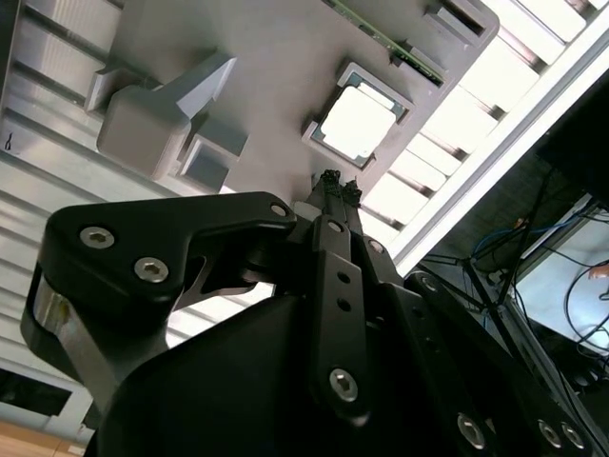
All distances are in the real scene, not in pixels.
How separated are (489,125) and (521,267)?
1.155m

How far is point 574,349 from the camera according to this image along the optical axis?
156.3 centimetres

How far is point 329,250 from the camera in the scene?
0.107 metres

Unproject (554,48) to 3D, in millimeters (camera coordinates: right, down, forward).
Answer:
(175, -125, 260)

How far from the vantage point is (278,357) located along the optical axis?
0.072 meters

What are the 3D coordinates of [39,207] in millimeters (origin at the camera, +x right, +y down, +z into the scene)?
(-236, -18, 335)

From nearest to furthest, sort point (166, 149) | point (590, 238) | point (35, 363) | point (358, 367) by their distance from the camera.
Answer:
point (358, 367)
point (166, 149)
point (35, 363)
point (590, 238)

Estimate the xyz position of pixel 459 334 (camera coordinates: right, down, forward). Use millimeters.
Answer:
(42, 29, 101)

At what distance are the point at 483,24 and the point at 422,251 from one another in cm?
19.5

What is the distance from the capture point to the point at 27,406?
0.846 m

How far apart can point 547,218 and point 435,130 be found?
121.2 centimetres

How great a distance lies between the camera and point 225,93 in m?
0.274

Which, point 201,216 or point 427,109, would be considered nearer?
point 201,216

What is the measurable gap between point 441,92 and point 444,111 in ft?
0.063

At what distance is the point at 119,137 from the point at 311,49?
0.160m

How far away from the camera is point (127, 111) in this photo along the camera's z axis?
142mm

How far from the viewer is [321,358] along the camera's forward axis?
0.066 metres

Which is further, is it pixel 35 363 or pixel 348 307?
pixel 35 363

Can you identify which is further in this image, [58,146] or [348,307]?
[58,146]

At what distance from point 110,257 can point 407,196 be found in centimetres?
28.4

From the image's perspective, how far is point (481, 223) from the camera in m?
1.345

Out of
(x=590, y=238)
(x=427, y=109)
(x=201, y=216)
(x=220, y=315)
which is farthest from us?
(x=590, y=238)

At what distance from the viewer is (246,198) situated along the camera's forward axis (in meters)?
0.113
